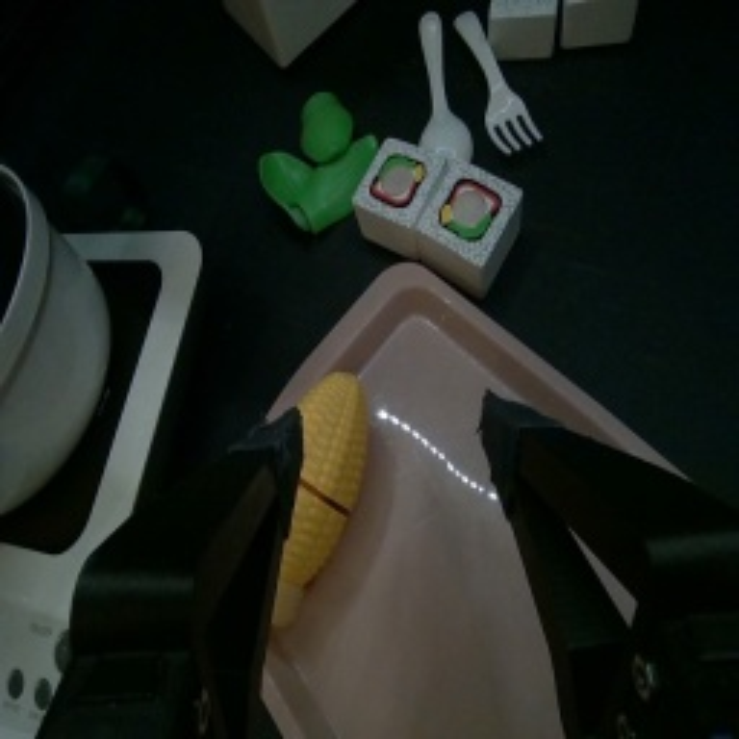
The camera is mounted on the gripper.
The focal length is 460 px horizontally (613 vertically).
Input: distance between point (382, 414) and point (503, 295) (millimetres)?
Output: 72mm.
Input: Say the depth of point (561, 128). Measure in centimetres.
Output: 24.4cm.
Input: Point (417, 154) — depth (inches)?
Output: 9.3in.
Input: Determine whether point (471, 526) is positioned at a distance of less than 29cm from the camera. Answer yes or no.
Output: Yes.
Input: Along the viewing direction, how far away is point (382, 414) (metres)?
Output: 0.213m.
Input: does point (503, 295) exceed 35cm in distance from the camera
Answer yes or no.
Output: No.
